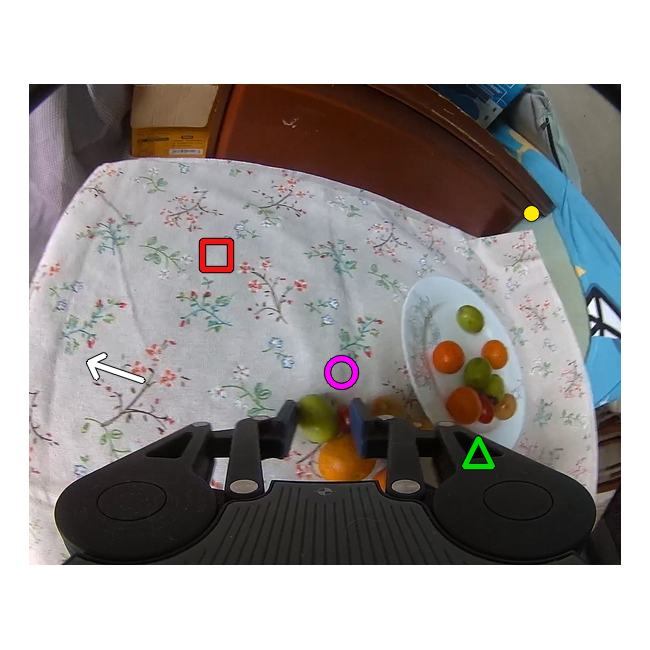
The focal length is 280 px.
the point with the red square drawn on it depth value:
19.7 cm.
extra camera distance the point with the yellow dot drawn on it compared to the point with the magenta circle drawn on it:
13.8 cm.
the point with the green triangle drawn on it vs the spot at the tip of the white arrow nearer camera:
The point with the green triangle drawn on it.
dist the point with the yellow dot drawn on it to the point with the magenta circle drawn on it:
43.6 cm.
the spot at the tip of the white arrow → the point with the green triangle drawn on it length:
20.7 cm.
